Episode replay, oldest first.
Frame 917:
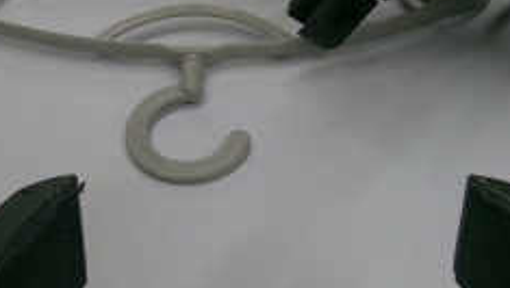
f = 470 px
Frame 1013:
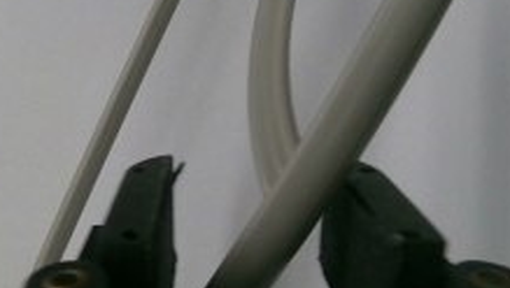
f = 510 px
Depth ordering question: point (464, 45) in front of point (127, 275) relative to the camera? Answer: No.
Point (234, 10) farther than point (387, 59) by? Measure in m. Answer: That's about 0.173 m.
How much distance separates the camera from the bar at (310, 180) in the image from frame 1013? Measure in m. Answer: It's 0.085 m away.
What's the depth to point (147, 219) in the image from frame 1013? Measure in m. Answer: It's 0.082 m away.
